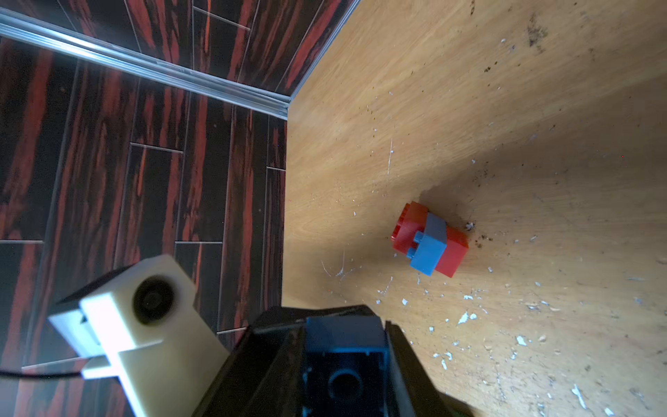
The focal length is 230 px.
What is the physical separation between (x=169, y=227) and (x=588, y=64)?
2.468 ft

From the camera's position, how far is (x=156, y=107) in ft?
1.993

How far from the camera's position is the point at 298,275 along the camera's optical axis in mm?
555

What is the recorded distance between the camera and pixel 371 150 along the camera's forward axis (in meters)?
0.353

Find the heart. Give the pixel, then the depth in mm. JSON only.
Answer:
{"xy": [428, 242], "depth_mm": 192}

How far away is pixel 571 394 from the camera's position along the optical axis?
154mm

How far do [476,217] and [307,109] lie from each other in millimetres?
497

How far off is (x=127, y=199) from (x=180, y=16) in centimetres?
40.1

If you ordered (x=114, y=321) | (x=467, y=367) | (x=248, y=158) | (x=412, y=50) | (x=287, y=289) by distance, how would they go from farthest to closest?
1. (x=248, y=158)
2. (x=287, y=289)
3. (x=412, y=50)
4. (x=467, y=367)
5. (x=114, y=321)

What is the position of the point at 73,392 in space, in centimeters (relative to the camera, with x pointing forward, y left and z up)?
(48.1, 54.4, -35.7)

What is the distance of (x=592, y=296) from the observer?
0.149 metres

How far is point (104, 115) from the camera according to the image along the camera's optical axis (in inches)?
21.86

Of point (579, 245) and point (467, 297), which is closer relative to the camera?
point (579, 245)

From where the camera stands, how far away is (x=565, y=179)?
0.164m

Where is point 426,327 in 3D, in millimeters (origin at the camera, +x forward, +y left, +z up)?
(251, -96, -121)

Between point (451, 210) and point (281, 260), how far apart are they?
1.910 ft

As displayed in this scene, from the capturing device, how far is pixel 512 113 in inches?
7.67

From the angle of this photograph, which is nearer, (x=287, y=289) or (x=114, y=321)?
(x=114, y=321)

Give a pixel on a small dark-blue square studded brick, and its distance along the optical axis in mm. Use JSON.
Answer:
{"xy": [346, 337], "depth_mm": 83}
